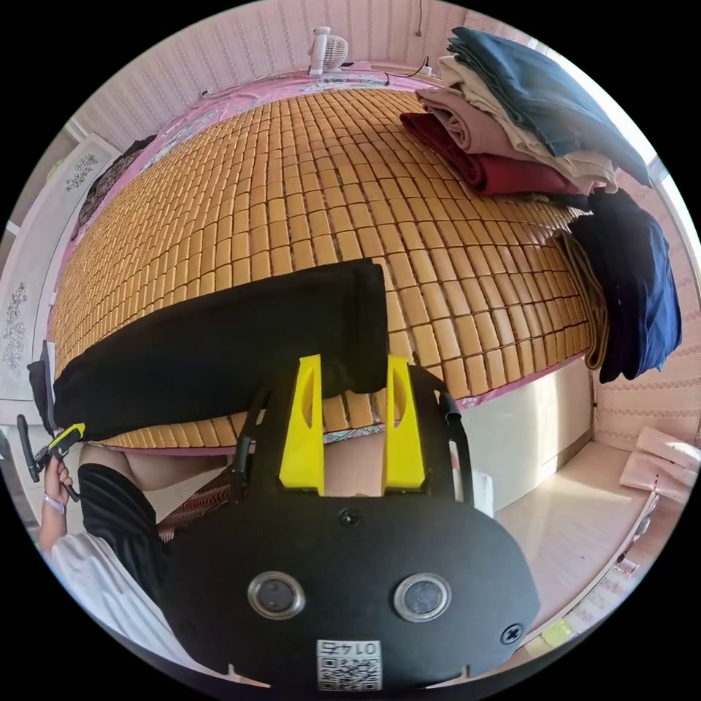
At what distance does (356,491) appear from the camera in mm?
164

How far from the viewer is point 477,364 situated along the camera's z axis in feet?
0.609

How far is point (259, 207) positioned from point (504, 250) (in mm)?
320

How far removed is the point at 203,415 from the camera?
18.5 centimetres

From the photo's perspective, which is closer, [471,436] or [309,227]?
[309,227]

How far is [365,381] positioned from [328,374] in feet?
0.113

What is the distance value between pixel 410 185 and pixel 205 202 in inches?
12.29

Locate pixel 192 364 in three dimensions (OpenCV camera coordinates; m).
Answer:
(-0.174, 0.008, 0.183)

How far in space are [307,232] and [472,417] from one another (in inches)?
31.61

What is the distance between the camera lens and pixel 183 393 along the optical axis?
182 mm

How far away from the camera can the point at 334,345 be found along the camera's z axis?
188 millimetres

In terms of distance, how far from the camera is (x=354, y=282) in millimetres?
191

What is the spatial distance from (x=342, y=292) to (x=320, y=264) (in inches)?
1.67

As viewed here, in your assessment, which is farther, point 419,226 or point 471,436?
point 471,436

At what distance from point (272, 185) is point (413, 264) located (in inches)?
8.91

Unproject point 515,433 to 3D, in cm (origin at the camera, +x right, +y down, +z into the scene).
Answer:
(70.3, 33.1, 68.4)

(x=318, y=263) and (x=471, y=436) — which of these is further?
(x=471, y=436)

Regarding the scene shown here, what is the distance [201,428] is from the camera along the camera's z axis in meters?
0.187

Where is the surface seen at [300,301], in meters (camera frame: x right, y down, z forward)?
(-0.050, -0.053, 0.189)

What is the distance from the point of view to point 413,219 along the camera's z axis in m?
0.203

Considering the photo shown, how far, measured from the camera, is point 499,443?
68.3 centimetres
